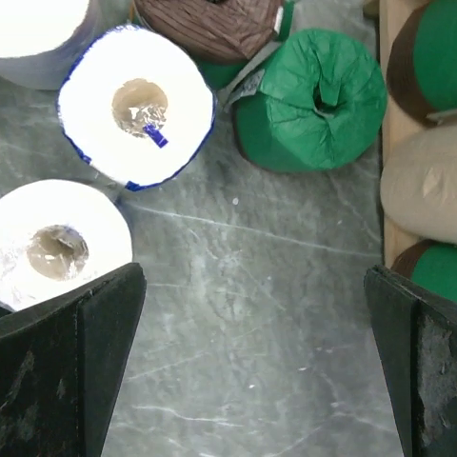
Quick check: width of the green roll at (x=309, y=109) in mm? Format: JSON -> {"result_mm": 141}
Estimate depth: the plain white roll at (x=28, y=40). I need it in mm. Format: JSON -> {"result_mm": 247}
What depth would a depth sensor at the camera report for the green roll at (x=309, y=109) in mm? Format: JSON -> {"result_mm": 301}
